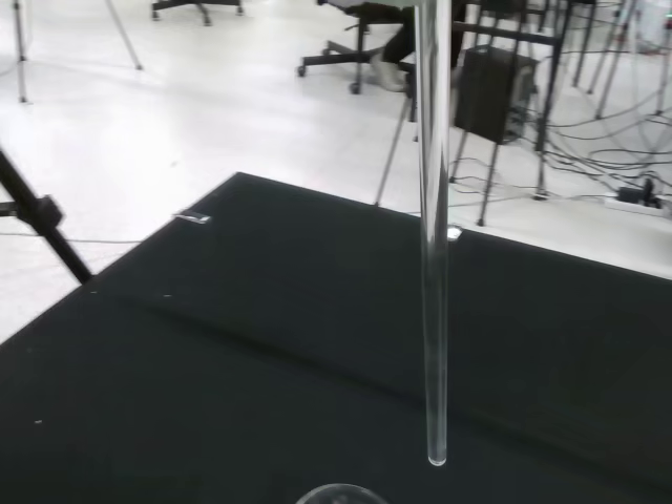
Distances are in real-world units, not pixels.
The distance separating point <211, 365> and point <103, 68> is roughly 3.19 m.
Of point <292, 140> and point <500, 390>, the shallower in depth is point <500, 390>.
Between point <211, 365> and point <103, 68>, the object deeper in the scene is point <103, 68>.
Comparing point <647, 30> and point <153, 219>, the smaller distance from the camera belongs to point <153, 219>.
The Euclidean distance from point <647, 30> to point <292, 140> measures 2.37 m.
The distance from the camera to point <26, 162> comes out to 2.51 m.
